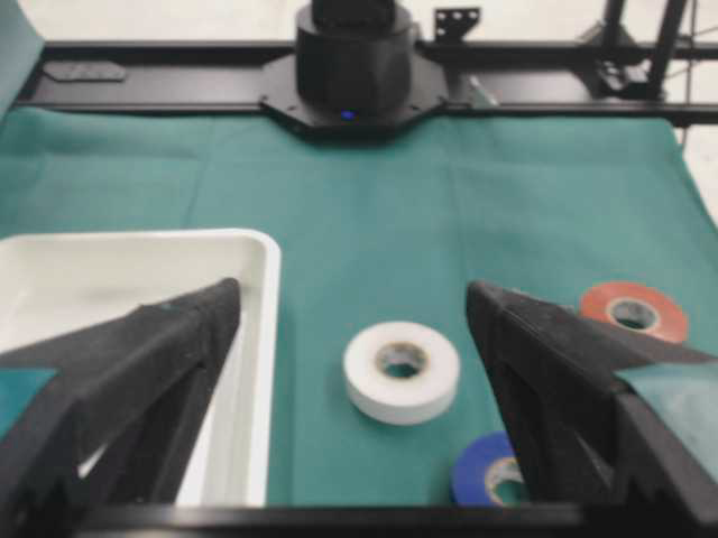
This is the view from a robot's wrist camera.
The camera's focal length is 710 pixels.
[request] Let me know the depth of the point at (597, 82).
Options: 85.5 centimetres | 244.3 centimetres | 144.5 centimetres
[reply] 85.5 centimetres
[request] i need the depth for the point at (557, 184)
Options: 32.2 centimetres | 67.7 centimetres
[reply] 67.7 centimetres
[request] Work out how much farther the point at (43, 160) lies from the camera than the point at (74, 251) does.
Options: 37.2 centimetres | 11.8 centimetres | 17.3 centimetres | 25.4 centimetres
[reply] 17.3 centimetres
[request] Does the camera see the point at (26, 43) from a shorter distance than the point at (144, 323)?
Options: No | Yes
[reply] No
[request] What is the distance between the camera and the point at (52, 68)?
Options: 86.7 centimetres | 186.7 centimetres
[reply] 86.7 centimetres
